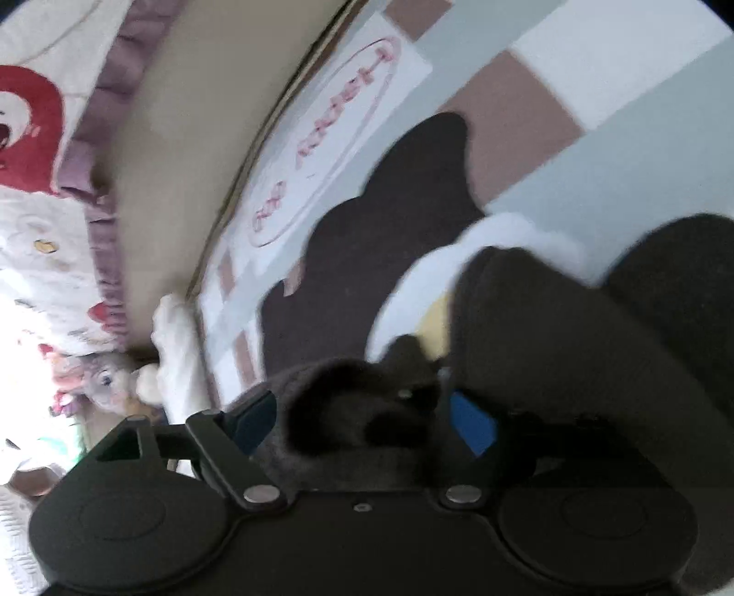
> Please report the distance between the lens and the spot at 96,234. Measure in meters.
0.413 m
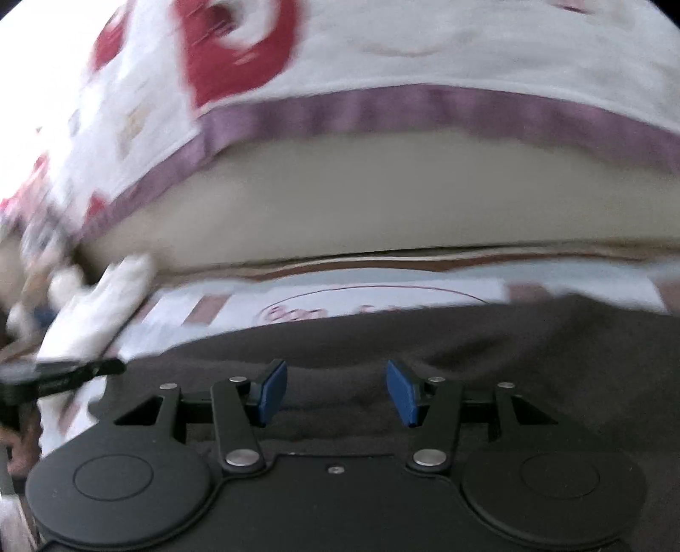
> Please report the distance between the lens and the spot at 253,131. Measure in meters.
0.365 m
